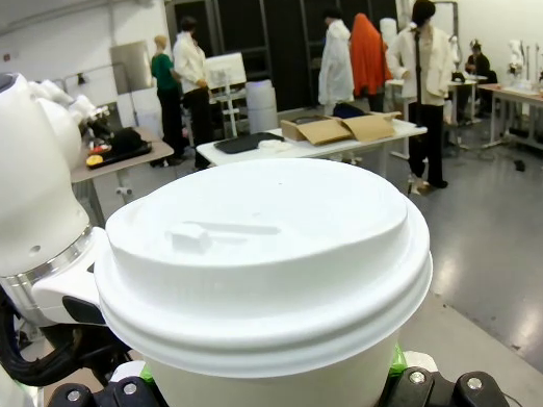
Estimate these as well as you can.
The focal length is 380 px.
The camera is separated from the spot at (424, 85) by 2.84 metres.
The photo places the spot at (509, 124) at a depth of 4.58 metres.
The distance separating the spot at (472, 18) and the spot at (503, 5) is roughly 0.70 metres.
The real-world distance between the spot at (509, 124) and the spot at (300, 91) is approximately 3.87 metres.
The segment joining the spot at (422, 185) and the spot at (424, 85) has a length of 0.92 metres.
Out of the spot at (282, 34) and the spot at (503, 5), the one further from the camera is the spot at (282, 34).
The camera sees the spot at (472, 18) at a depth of 5.52 metres.
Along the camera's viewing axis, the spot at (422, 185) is 3.28 metres out.
